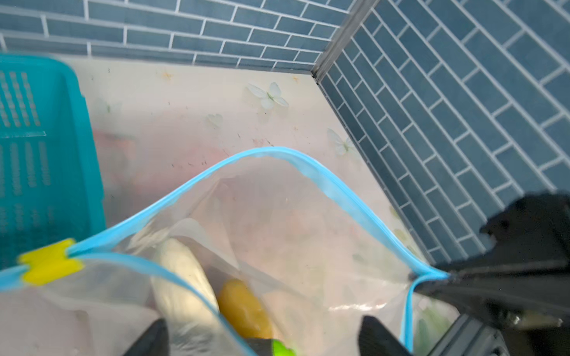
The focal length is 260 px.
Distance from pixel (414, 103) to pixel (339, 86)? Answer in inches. 9.5 in
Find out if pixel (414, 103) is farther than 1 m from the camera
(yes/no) no
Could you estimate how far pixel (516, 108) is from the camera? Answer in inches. 21.8 in
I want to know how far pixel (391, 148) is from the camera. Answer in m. 0.755 m
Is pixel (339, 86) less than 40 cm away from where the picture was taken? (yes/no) no
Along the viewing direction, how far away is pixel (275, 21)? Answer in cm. 65.3 cm
